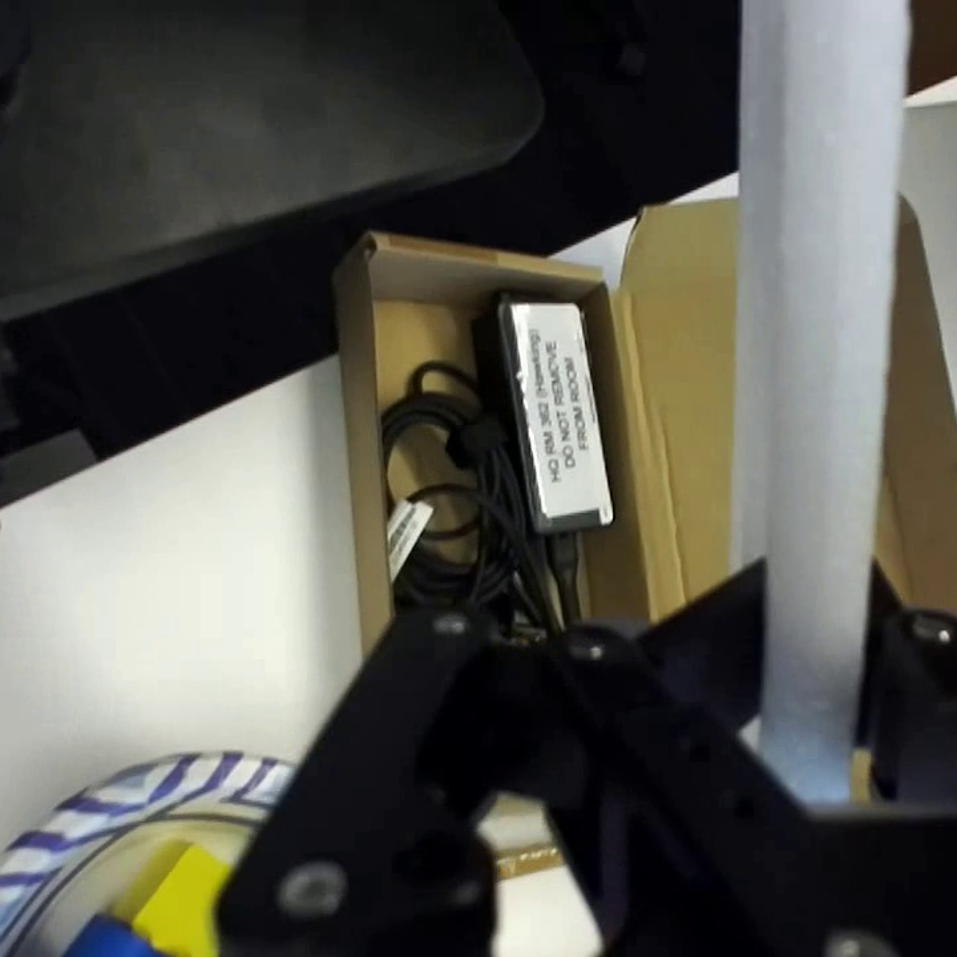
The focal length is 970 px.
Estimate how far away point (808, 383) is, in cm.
12.3
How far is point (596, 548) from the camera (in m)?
0.47
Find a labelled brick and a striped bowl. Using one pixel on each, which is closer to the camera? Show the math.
Labelled brick: pixel (557, 412), depth ~ 44.6 cm
Striped bowl: pixel (105, 810), depth ~ 31.0 cm
Compare the depths: 31.0 < 44.6
Answer: striped bowl
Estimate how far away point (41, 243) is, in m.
0.24
